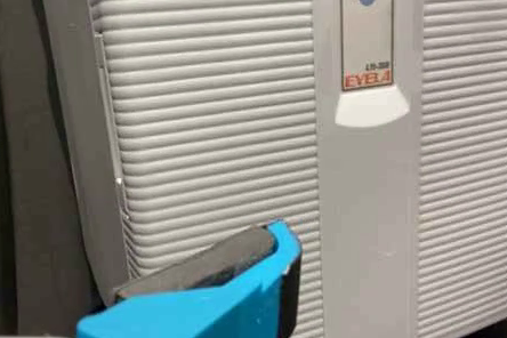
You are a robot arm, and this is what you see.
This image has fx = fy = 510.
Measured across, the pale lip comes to 22 mm.
